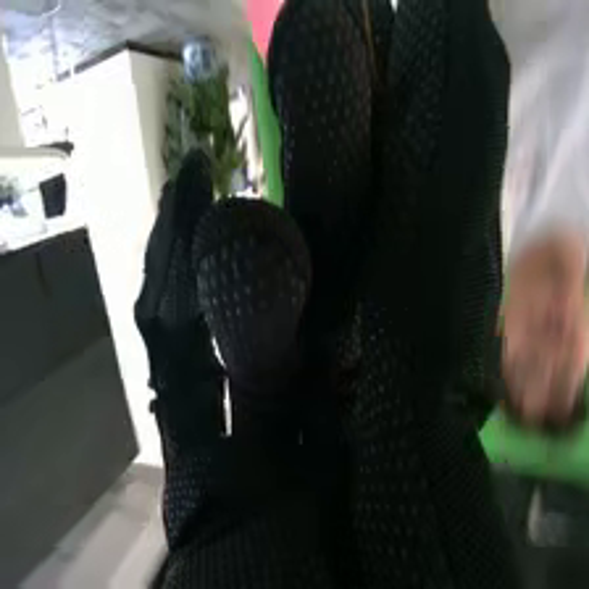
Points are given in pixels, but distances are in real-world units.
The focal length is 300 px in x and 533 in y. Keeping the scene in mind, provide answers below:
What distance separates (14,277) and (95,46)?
2270 millimetres

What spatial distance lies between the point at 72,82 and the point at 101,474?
8.687 feet

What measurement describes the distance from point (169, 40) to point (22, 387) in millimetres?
2294

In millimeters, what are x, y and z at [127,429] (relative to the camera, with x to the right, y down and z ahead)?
(-365, 167, 634)

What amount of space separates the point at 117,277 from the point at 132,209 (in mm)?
406

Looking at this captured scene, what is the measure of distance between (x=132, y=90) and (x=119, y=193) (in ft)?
1.637

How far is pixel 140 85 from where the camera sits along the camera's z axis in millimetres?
2430

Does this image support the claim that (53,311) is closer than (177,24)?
Yes

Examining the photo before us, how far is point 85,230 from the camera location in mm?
616

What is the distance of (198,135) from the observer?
2.682m

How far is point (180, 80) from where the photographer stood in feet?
8.593

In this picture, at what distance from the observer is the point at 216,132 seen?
2687 millimetres

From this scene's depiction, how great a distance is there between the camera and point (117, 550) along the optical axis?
6.871 ft

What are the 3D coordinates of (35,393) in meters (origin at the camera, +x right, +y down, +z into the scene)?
(-0.466, 0.101, 0.524)

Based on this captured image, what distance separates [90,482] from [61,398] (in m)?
0.107

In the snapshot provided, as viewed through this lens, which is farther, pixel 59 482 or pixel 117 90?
pixel 117 90

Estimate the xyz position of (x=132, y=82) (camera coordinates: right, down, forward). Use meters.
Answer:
(-1.319, -0.944, 2.363)

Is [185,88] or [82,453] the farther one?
[185,88]

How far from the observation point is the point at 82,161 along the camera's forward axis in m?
2.535

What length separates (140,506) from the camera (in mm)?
2345

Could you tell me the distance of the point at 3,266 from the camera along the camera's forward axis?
1.666ft
